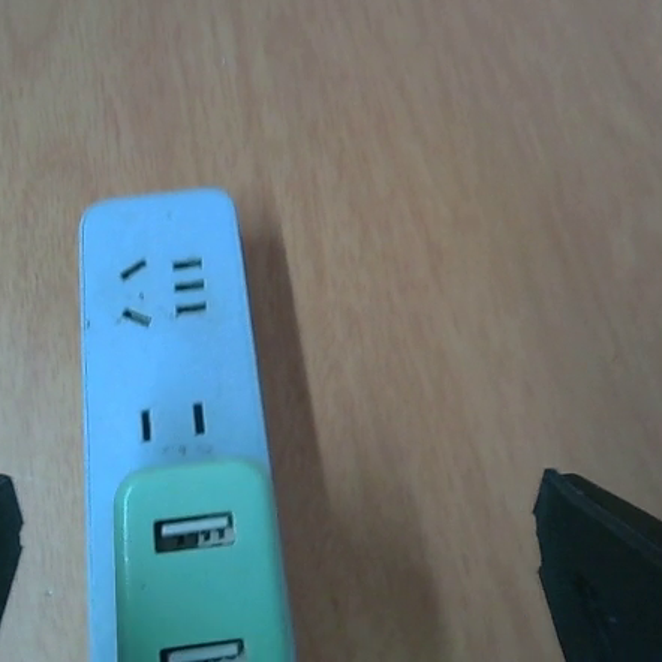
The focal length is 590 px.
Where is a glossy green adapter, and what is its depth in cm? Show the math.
Location: (198, 542)
Edges: (116, 565), (281, 560)
Apparent size = sqrt((281 - 116)^2 + (565 - 560)^2) = 165 px
True size: about 2.5 cm
Distance = focal length * true size / apparent size = 590 * 2.5 / 165 = 8.9 cm
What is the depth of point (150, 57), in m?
0.218
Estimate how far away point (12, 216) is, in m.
0.194
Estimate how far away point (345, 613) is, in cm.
15.2
